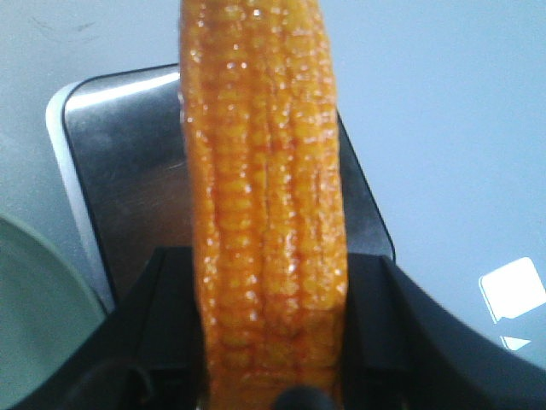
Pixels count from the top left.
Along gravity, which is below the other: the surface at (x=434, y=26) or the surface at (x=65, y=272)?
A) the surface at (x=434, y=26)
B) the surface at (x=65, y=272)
A
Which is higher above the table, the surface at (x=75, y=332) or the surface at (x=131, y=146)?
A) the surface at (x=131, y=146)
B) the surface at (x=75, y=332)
A
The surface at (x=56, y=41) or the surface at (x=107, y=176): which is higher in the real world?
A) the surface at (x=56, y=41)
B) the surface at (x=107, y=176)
B
